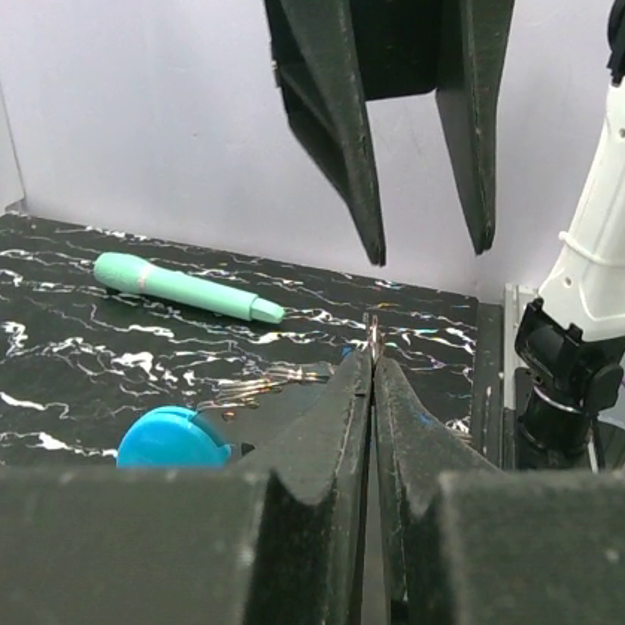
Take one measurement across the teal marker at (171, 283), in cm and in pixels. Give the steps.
Real size ≈ 23.5 cm
Opposite edges: (94, 265), (283, 309)
Size in pixels = sqrt((283 - 94)^2 + (309 - 265)^2) = 194 px
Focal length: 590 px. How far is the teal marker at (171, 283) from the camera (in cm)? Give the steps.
Distance from the camera = focal length * real size / size in pixels = 590 * 23.5 / 194 = 71.5 cm
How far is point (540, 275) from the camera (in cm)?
80.6
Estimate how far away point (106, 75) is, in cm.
77.2
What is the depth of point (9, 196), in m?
0.87
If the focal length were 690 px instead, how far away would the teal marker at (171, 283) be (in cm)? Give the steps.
Distance from the camera = focal length * real size / size in pixels = 690 * 23.5 / 194 = 83.6 cm
